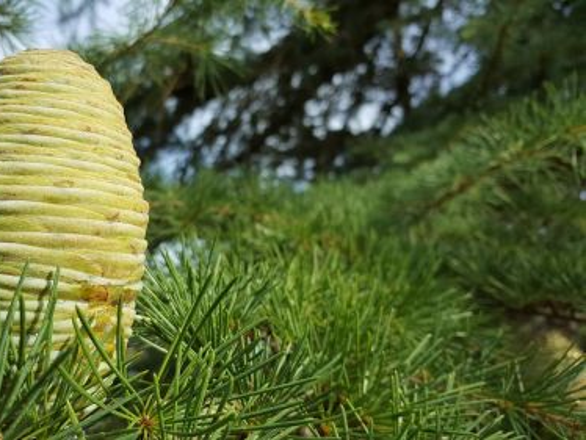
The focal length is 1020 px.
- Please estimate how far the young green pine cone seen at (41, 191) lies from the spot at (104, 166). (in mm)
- 19 mm.
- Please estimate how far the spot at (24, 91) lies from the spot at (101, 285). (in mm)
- 58 mm.
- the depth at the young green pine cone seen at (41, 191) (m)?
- 0.259 m.
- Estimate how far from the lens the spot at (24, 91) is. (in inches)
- 10.9 in.
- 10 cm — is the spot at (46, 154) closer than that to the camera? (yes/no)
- No.
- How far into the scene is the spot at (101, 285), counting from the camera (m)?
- 0.264 m.
